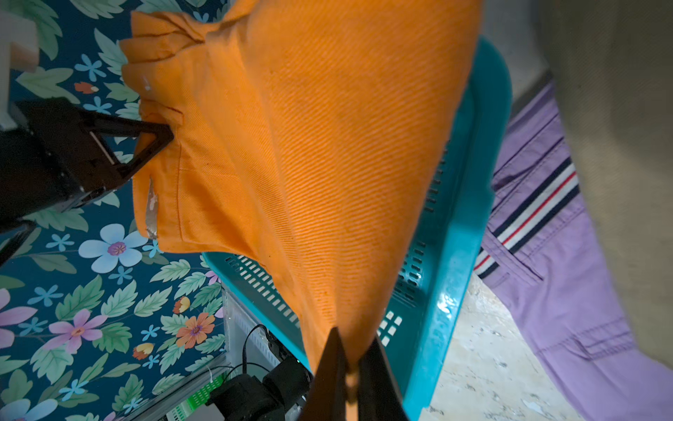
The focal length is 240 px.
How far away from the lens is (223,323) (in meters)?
0.655

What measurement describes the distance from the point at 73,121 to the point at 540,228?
328mm

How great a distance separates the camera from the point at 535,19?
157 mm

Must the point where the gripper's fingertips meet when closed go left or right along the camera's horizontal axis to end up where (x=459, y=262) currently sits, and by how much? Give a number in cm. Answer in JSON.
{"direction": "right", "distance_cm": 6.3}

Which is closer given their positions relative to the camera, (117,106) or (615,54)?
(615,54)

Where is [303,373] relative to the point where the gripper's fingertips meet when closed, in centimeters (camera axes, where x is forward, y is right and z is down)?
(29.6, -6.6, 20.9)

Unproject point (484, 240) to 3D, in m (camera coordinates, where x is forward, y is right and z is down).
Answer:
(0.181, 0.109, 0.025)

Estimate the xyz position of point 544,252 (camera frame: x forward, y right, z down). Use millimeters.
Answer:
(161, 138, 29)

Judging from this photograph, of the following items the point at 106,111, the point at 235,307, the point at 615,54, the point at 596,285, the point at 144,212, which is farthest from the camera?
the point at 235,307

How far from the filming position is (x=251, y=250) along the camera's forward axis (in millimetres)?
269

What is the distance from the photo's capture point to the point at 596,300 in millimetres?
150

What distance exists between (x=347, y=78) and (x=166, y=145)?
0.258 m

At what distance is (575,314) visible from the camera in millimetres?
159

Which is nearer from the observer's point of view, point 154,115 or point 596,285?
point 596,285

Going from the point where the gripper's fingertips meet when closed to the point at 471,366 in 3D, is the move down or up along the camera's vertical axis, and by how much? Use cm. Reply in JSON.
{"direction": "down", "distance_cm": 9.8}

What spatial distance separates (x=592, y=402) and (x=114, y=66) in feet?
2.102

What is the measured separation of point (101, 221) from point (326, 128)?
533 millimetres

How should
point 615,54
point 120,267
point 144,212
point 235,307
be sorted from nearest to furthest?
point 615,54 < point 144,212 < point 120,267 < point 235,307

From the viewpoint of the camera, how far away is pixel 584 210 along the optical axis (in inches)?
5.66

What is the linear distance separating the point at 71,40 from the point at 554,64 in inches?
21.14

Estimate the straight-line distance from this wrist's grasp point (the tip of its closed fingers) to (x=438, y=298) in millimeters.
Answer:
71

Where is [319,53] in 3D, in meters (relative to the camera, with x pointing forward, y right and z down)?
(0.065, -0.006, -0.039)

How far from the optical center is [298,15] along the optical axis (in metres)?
0.068

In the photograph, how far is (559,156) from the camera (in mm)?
147

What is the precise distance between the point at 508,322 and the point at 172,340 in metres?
0.691

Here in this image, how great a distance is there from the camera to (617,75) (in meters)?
0.122

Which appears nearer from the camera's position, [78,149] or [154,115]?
[78,149]
